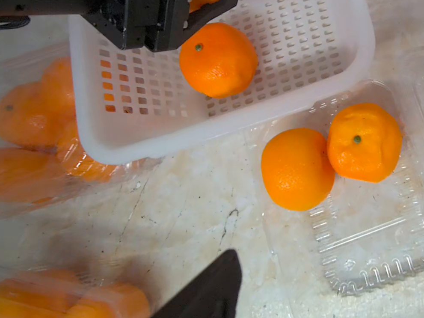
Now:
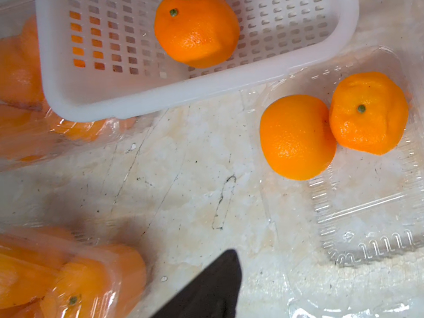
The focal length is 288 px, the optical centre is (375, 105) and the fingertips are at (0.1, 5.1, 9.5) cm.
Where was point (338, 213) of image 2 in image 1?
[338, 241]
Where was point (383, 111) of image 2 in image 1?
[378, 140]
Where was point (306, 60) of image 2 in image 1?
[322, 93]
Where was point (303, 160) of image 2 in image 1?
[303, 191]
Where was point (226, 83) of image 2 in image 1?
[243, 120]
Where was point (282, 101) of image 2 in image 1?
[282, 135]
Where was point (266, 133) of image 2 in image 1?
[267, 167]
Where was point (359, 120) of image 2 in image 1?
[355, 151]
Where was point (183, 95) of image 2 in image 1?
[204, 134]
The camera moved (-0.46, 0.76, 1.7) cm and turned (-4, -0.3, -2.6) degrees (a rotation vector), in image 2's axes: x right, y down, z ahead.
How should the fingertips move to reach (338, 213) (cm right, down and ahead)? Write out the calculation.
In image 1: (338, 241)
Lens distortion: small
Corrected for the turn = (338, 241) rotated by (4, 0.3, 2.6) degrees = (335, 215)
Parallax in x = 335 - 338 = -3 px, too small to triangulate
Depth ≈ 30.5 cm
Right of the camera ≈ -4.0 cm
Down from the camera ≈ 10.6 cm
Offset = (right, down, depth) - fingertips = (-4.0, 10.6, 30.5) - (0.1, 5.1, 9.5) = (-4.1, 5.5, 21.0) cm
Would the fingertips close on that exact spot? no
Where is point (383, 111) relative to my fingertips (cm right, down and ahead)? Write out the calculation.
In image 1: (378, 140)
Lens distortion: small, but non-square pixels can throw off triangulation
Depth ≈ 26.2 cm
Right of the camera = (x - centre x) * depth / focal length = (383 - 375) * 26.2 / 288 = 0.7 cm
Down from the camera = (y - centre y) * depth / focal length = (111 - 105) * 26.2 / 288 = 0.5 cm
Offset = (right, down, depth) - fingertips = (0.7, 0.5, 26.2) - (0.1, 5.1, 9.5) = (0.6, -4.6, 16.7) cm
Would the fingertips close on that exact spot? no
